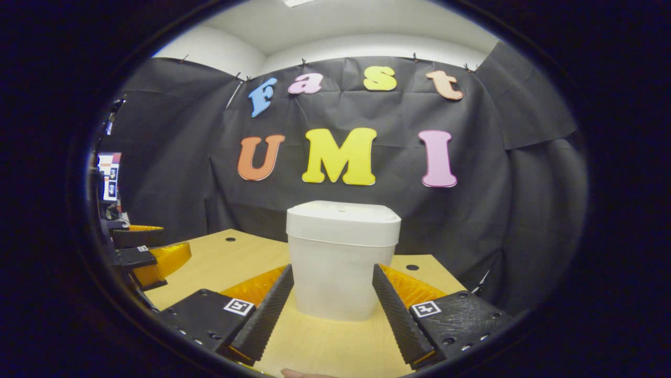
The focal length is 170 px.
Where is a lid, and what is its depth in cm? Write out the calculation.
Position in the image: (322, 221)
Edges: (286, 218), (399, 227)
Size in the image = sqrt((399 - 286)^2 + (227 - 218)^2) = 113 px
True size: about 18.8 cm
Distance from the camera = focal length * true size / size in the image = 170 * 18.8 / 113 = 28.3 cm
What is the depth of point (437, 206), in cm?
65.4
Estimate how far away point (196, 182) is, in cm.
80.4
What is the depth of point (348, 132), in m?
0.765
